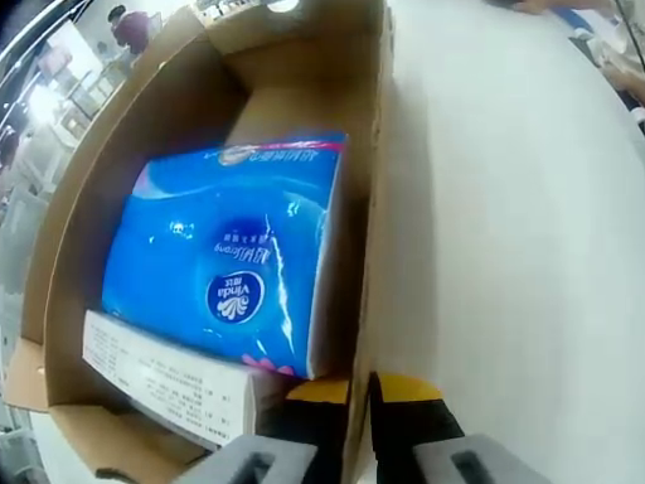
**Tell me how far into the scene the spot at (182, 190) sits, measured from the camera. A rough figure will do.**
111 millimetres.

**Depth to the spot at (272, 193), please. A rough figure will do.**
95 millimetres.

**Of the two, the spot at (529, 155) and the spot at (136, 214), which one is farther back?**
The spot at (529, 155).

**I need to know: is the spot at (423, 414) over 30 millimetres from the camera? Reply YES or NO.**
YES.

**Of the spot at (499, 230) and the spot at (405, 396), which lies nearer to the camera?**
The spot at (405, 396).

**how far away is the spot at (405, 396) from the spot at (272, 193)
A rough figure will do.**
86 millimetres.

